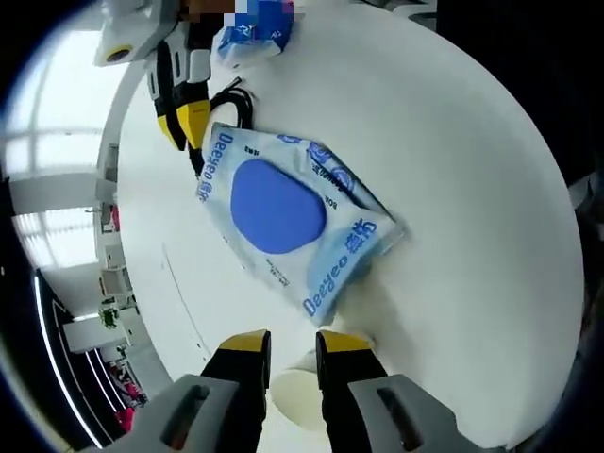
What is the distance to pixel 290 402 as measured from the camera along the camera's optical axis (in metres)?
0.111

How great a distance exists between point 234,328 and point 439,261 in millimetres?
264

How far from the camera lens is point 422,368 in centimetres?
13.3

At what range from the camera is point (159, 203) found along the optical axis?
360 millimetres

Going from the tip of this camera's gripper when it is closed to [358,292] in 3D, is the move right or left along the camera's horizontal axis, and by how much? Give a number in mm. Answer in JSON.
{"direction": "right", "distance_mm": 54}

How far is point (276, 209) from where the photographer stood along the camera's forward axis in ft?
0.586

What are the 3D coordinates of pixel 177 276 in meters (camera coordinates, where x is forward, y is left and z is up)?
(0.337, 0.235, -0.072)

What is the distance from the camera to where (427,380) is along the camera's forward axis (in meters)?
0.129

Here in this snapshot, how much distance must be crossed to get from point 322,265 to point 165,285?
0.408 m

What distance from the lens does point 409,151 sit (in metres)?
0.130

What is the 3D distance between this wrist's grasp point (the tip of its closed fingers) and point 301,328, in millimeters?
86

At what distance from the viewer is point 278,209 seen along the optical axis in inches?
6.98

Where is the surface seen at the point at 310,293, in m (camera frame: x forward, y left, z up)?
(0.163, -0.010, -0.045)

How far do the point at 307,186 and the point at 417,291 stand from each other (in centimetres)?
12.7

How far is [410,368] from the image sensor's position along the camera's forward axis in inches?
5.51

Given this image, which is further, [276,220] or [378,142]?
[276,220]

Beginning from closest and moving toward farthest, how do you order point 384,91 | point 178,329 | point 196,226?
point 384,91, point 196,226, point 178,329

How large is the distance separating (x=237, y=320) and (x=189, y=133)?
23.3 cm

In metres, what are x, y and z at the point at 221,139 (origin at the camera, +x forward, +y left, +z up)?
(0.190, 0.085, 0.110)

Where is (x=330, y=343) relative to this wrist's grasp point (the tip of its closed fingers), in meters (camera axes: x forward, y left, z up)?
(-0.038, -0.018, 0.000)

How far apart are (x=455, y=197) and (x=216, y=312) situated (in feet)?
1.073

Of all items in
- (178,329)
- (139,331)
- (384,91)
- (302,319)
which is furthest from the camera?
(139,331)

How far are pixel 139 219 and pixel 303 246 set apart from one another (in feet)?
1.925

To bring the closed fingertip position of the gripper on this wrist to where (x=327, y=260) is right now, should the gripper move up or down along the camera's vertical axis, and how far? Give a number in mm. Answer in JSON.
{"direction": "up", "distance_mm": 34}

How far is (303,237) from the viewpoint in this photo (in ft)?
0.550

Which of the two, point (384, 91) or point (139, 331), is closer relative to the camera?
point (384, 91)

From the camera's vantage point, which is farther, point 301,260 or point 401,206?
point 301,260
